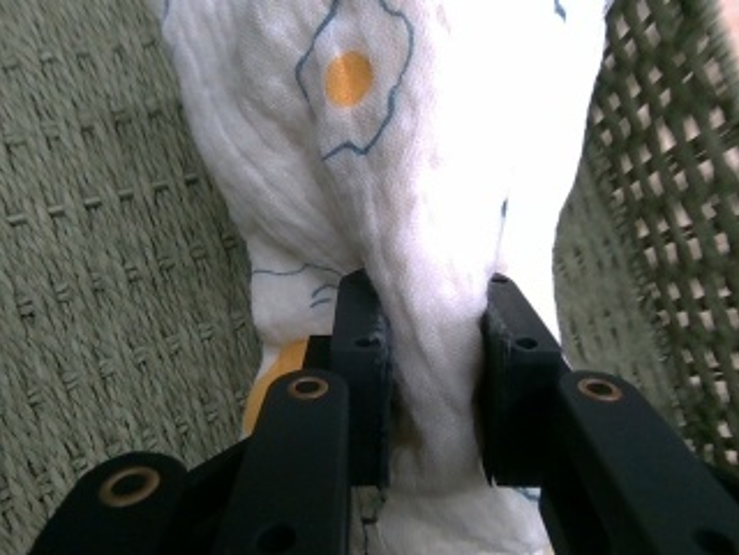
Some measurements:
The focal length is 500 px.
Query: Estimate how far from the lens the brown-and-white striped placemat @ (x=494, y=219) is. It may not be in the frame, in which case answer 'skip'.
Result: skip
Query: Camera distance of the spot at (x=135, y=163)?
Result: 0.165m
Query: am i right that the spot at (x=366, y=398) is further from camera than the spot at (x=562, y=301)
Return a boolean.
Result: false
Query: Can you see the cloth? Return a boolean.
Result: true
